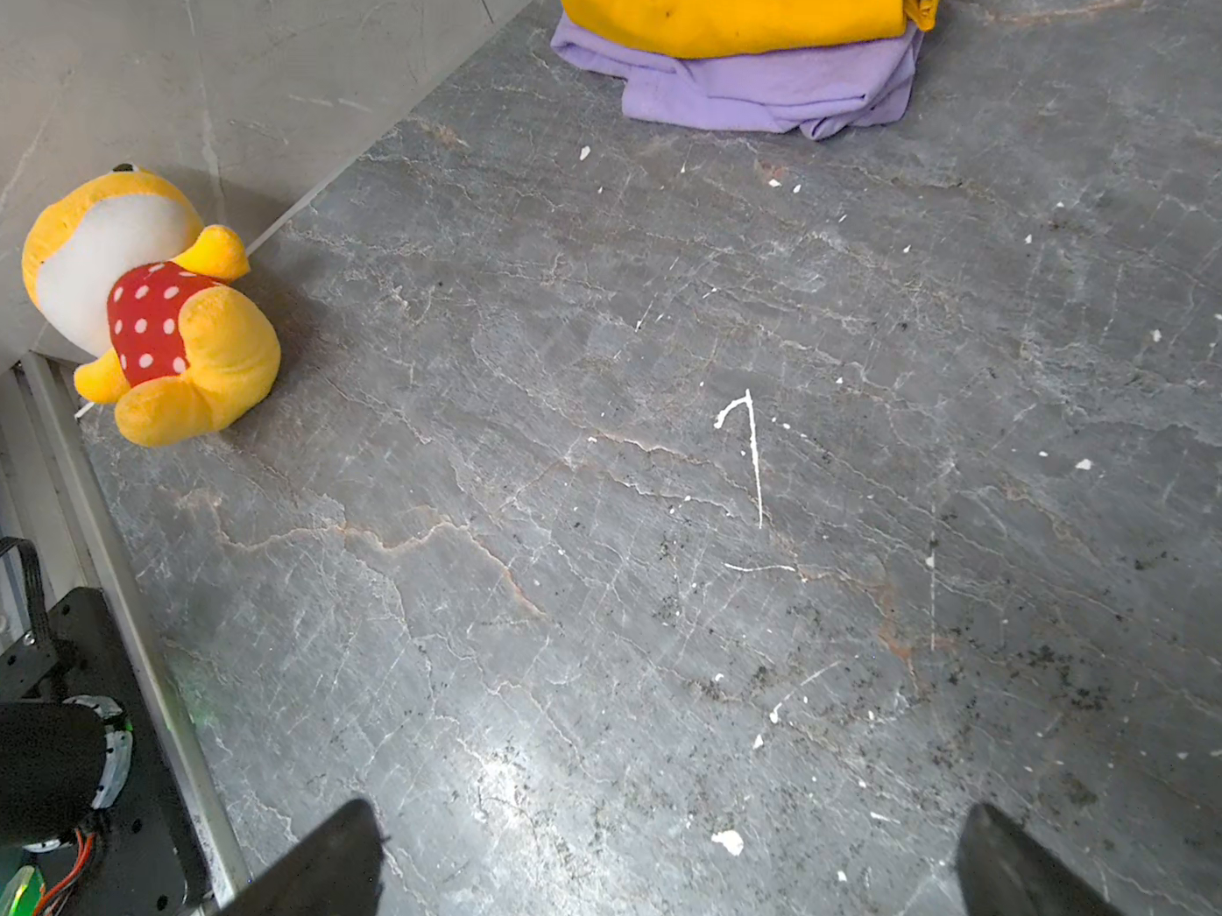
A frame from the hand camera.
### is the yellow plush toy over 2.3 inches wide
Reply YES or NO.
YES

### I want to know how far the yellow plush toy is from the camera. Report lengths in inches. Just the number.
13.8

